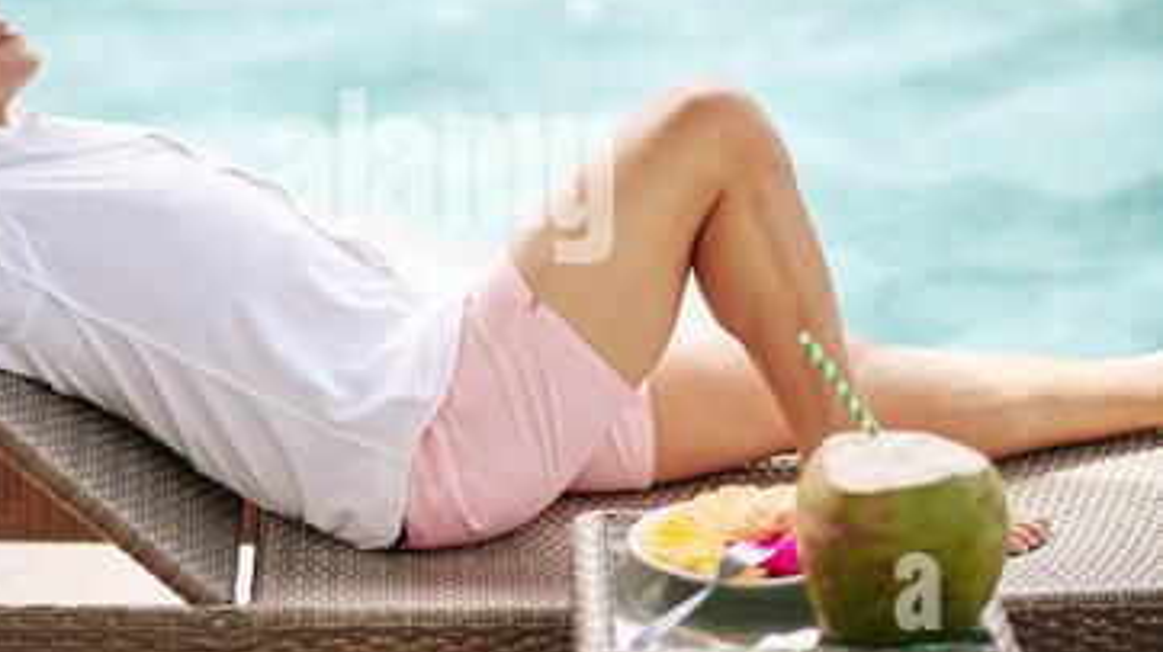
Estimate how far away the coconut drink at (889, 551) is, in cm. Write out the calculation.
Edge pixels: (901, 430), (901, 645)
Physical size ~ 19.2 cm
Apparent size = 645 - 430 = 215 px
Focal length ~ 4960 px
Distance from the camera = focal length * physical size / apparent size = 4960 * 19.2 / 215 = 442.9 cm
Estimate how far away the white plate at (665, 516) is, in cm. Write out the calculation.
Edge pixels: (659, 507), (796, 587)
Physical size ~ 16.3 cm
Apparent size = sqrt((796 - 659)**2 + (587 - 507)**2) = 159 px
Distance from the camera = focal length * physical size / apparent size = 4960 * 16.3 / 159 = 508.5 cm
